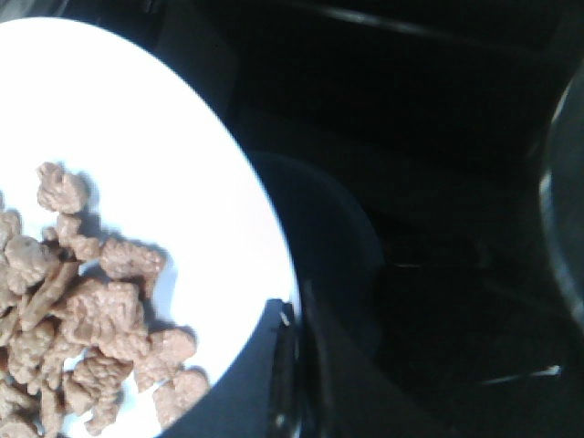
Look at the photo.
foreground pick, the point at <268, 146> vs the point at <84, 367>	The point at <84, 367>
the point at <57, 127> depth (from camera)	151 mm
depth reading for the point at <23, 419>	154 mm
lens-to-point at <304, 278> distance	184 mm
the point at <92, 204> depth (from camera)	154 mm
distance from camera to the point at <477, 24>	190 mm
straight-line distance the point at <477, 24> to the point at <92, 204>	168 mm
